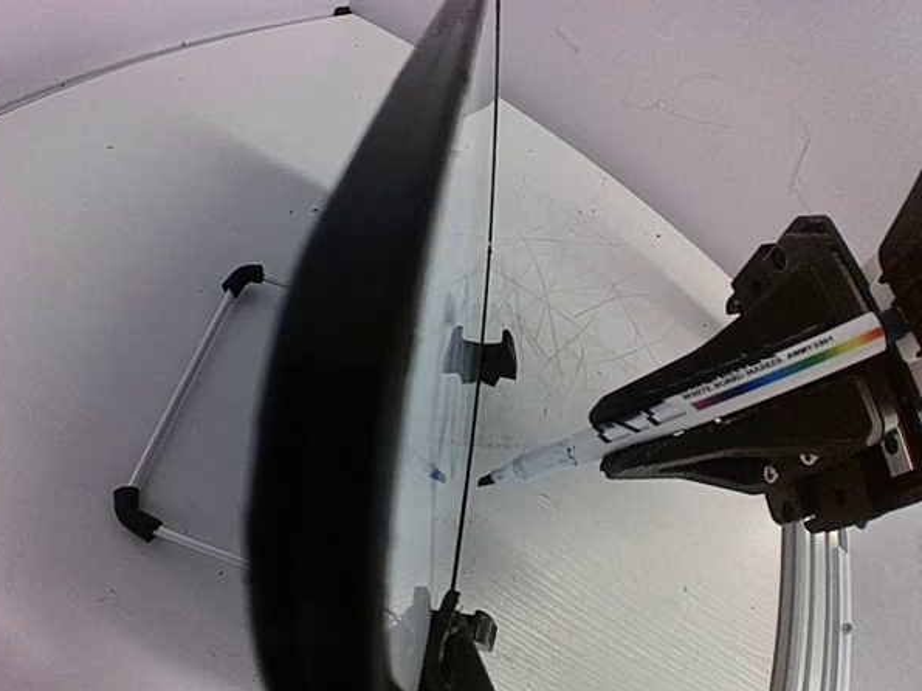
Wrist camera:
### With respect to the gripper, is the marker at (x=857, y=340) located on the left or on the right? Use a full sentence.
From the hand's current position, the marker at (x=857, y=340) is to the right.

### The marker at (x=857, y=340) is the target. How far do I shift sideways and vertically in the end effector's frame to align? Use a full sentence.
The in-plane displacement from the gripper axis to the marker at (x=857, y=340) amounts to 11.6 cm to the right and 4.8 cm up.

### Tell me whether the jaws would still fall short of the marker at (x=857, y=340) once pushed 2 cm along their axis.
Yes

